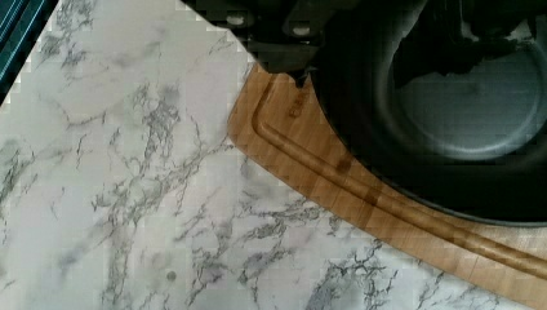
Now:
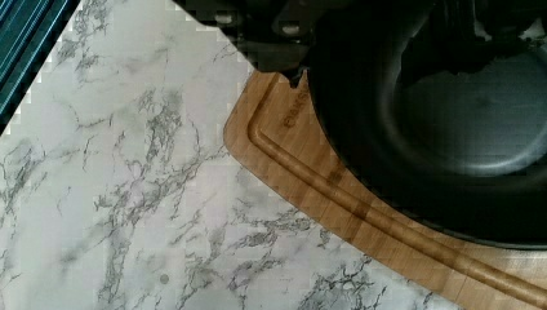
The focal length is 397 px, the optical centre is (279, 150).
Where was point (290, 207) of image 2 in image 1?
[299, 197]
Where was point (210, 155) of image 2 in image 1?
[213, 149]
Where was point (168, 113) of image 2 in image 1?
[165, 108]
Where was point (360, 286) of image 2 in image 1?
[372, 270]
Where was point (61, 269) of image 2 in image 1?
[60, 272]
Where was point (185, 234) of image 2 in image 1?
[190, 230]
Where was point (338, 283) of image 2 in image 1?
[350, 269]
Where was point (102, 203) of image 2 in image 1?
[100, 203]
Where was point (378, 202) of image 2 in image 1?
[389, 189]
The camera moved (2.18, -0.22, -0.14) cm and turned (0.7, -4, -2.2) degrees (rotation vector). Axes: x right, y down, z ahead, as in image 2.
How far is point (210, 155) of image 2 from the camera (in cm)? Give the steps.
Same point in image 1: (213, 149)
Lens distortion: small
Corrected for the turn = (213, 149) rotated by (-0.7, 4, 2.2) degrees = (241, 152)
Disparity in x = 241 − 210 = 31 px
Pixels from centre = 241 − 279 = -38 px
Depth = (focal length × move right − pixels from centre × move ahead) ÷ disparity = (397 × 2.18 − (-38) × (-0.14)) ÷ 31 = (865.46 − 5.32) ÷ 31 = 860.14 ÷ 31 = 27.7 cm
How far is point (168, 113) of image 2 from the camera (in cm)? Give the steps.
Same point in image 1: (165, 108)
Lens distortion: small
Corrected for the turn = (165, 108) rotated by (-0.7, 4, 2.2) degrees = (196, 110)
Disparity in x = 196 − 168 = 28 px
Pixels from centre = 196 − 279 = -83 px
Depth = (focal length × move right − pixels from centre × move ahead) ÷ disparity = (397 × 2.18 − (-83) × (-0.14)) ÷ 28 = (865.46 − 11.62) ÷ 28 = 853.84 ÷ 28 = 30.5 cm
